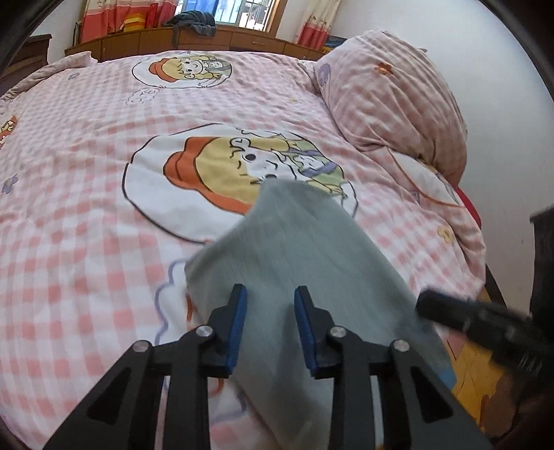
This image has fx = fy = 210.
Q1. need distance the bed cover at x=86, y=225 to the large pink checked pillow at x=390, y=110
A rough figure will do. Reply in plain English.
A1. As the crow flies, the bed cover at x=86, y=225 to the large pink checked pillow at x=390, y=110 is 59 centimetres.

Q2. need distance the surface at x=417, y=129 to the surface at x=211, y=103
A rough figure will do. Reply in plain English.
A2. As the crow flies, the surface at x=417, y=129 to the surface at x=211, y=103 is 50 centimetres.

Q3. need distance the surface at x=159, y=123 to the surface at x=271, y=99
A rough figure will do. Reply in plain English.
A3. As the crow flies, the surface at x=159, y=123 to the surface at x=271, y=99 is 35 centimetres.

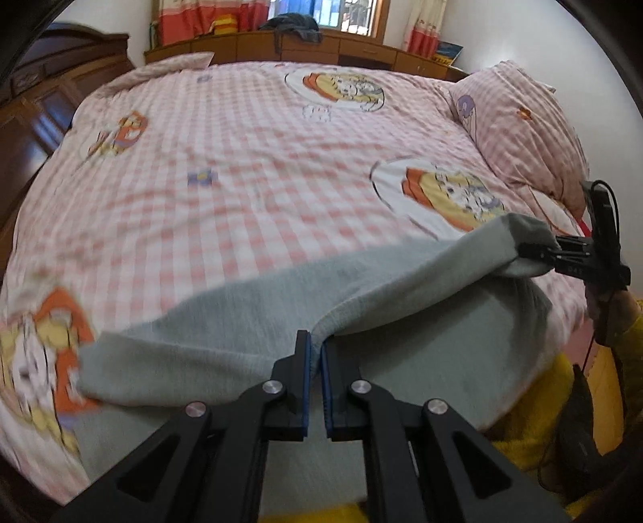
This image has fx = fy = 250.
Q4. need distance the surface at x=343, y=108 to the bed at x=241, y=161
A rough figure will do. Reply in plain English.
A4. As the crow flies, the surface at x=343, y=108 to the bed at x=241, y=161 is 43 centimetres.

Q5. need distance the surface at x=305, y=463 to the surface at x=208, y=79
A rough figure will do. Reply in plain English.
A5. As the crow flies, the surface at x=305, y=463 to the surface at x=208, y=79 is 97 centimetres.

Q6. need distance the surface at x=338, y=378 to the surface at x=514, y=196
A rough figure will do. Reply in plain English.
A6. As the crow flies, the surface at x=338, y=378 to the surface at x=514, y=196 is 67 centimetres.

